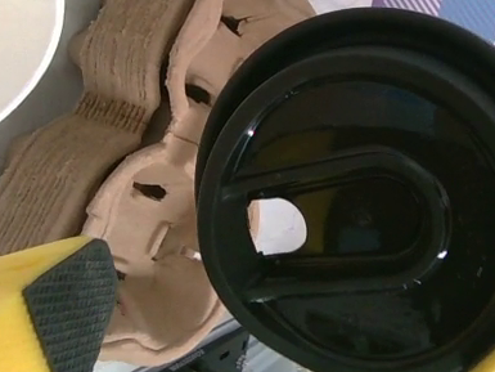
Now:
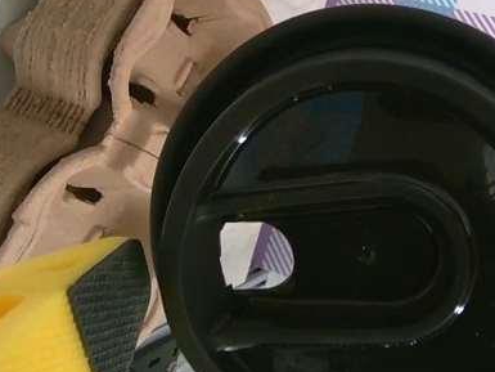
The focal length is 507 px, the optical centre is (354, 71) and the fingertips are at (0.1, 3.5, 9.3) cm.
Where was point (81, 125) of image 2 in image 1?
[143, 125]
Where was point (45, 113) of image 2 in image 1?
[111, 115]
